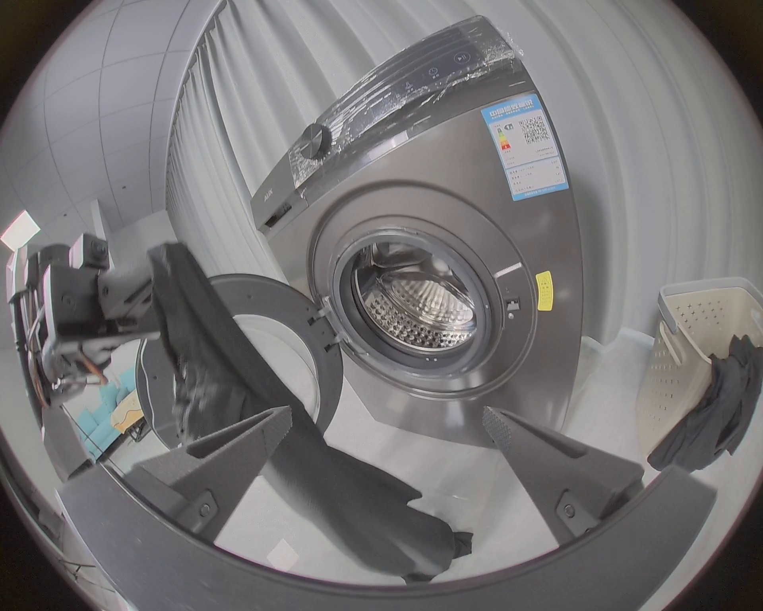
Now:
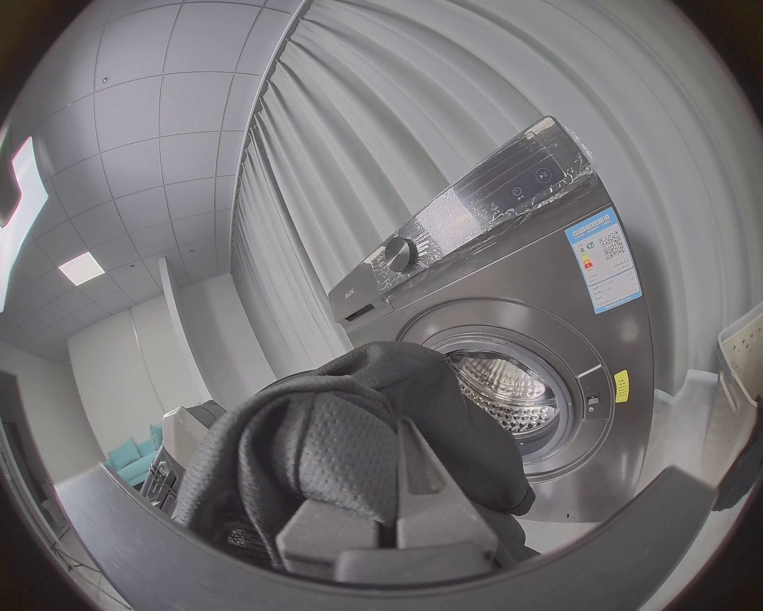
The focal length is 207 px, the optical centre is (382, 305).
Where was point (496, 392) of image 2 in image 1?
[421, 314]
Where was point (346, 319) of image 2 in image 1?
[266, 224]
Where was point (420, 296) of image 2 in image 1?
[333, 186]
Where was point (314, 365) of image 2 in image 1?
hidden
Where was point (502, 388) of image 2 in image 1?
[429, 311]
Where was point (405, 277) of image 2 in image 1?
[318, 165]
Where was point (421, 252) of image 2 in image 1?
[334, 136]
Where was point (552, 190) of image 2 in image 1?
[469, 69]
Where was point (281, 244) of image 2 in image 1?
[217, 167]
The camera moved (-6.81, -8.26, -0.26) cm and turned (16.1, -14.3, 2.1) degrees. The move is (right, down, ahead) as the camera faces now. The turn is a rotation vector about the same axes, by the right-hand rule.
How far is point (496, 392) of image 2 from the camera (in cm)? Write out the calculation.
Same point in image 1: (421, 314)
Lens distortion: too large to triangulate
Depth ≈ 57.2 cm
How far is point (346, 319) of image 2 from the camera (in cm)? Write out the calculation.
Same point in image 1: (266, 224)
Lens distortion: too large to triangulate
Depth ≈ 53.0 cm
